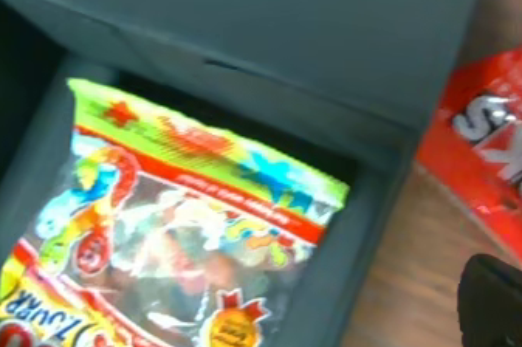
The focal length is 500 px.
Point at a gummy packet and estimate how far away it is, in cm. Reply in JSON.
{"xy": [172, 237], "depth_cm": 22.2}
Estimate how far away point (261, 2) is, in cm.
19.3
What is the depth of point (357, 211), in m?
0.223
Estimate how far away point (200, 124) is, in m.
0.231
